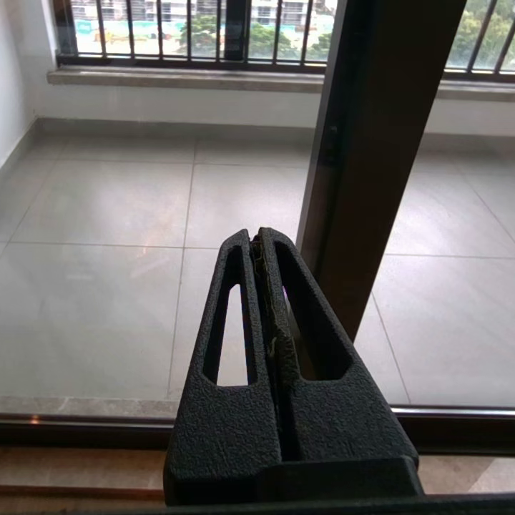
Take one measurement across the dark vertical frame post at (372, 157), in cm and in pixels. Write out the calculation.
Actual size ~ 12.4 cm
Edge pixels: (314, 139), (410, 170)
Size in pixels = sqrt((410 - 314)**2 + (170 - 139)**2) = 101 px
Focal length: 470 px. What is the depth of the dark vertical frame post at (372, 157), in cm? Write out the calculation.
Depth = focal length * actual size / size in pixels = 470 * 12.4 / 101 = 57.7 cm
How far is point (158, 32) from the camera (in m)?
2.132
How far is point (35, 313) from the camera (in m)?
1.343
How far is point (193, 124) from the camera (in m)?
2.224
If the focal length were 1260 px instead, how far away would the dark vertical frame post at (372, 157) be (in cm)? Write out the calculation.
Depth = focal length * actual size / size in pixels = 1260 * 12.4 / 101 = 154.7 cm
